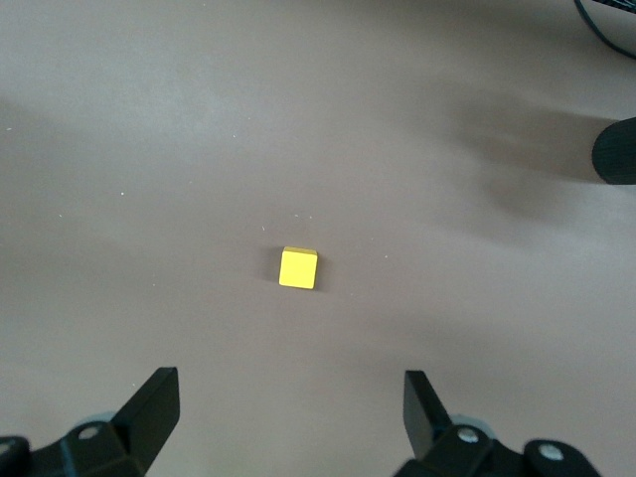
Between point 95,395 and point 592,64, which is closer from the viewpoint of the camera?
point 592,64

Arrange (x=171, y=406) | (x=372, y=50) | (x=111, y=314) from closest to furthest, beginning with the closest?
1. (x=171, y=406)
2. (x=372, y=50)
3. (x=111, y=314)

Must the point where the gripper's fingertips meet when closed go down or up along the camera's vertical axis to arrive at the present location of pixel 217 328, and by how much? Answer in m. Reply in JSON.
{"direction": "down", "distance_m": 0.080}

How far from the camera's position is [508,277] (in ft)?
1.964

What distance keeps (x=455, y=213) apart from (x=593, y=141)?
23.2 centimetres

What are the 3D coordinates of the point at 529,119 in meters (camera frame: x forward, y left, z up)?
(0.570, -0.312, 0.180)

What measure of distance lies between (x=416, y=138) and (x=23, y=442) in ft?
1.824

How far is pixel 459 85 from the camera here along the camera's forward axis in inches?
22.21

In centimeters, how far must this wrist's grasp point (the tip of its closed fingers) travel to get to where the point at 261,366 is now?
48.1

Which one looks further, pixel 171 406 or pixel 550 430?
pixel 550 430

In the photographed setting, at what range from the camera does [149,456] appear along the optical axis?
12.2 cm

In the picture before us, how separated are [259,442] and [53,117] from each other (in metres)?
0.600

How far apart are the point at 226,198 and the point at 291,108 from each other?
0.166m

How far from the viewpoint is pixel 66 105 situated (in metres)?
0.566

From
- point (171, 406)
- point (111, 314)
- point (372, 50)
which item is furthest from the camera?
point (111, 314)

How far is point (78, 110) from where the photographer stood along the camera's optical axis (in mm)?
566

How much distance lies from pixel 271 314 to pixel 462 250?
0.313 m

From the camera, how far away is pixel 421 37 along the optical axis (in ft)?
1.823

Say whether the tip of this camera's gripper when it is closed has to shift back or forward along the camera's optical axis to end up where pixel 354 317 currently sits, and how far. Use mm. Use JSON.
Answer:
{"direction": "forward", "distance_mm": 442}

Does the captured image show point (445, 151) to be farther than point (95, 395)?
No

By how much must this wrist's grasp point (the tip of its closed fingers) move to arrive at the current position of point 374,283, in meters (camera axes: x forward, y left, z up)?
(0.436, -0.094, -0.008)

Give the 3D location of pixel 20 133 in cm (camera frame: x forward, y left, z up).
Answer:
(57.0, 44.9, 15.9)

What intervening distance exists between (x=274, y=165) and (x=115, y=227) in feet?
0.862

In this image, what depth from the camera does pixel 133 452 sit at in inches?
4.56

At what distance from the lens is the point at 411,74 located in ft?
1.843

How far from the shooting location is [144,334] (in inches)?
23.95

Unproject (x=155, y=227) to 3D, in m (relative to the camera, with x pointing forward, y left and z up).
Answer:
(0.588, 0.253, 0.020)
